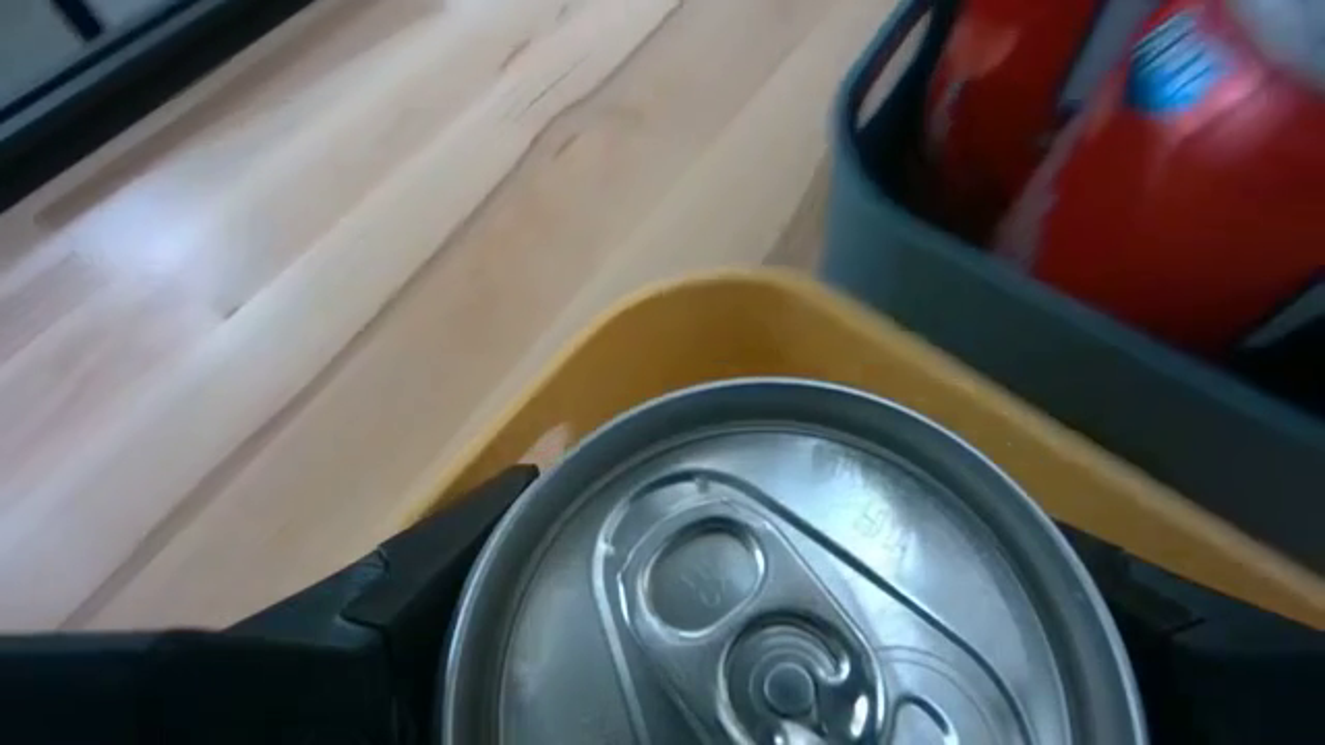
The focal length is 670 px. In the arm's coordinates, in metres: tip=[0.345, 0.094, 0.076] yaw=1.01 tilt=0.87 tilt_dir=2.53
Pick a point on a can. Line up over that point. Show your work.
Can: pixel (775, 572)
Going straight down, the gripper lands at: (730, 496)
Offset right in the picture ≈ -0.002 m
Offset up in the picture ≈ -0.021 m
Picture right, in the arm's axes = (cos(yaw), sin(yaw)) = (cos(1.01), sin(1.01)) = (0.532, 0.847)
Picture up, in the arm's axes = (-sin(yaw), cos(yaw)) = (-0.847, 0.532)
Move = offset right * picture right + offset up * picture up = -0.002 * (0.532, 0.847) + (-0.021) * (-0.847, 0.532) = (0.017, -0.013) m
Goal = tip + move = (0.345, 0.094) + (0.017, -0.013) = (0.362, 0.081) m
Distance to move = sqrt(0.017^2 + (-0.013)^2) = 0.021 m
Lined up before the move (within 0.02 m)? 0.021 >= 0.02, so no
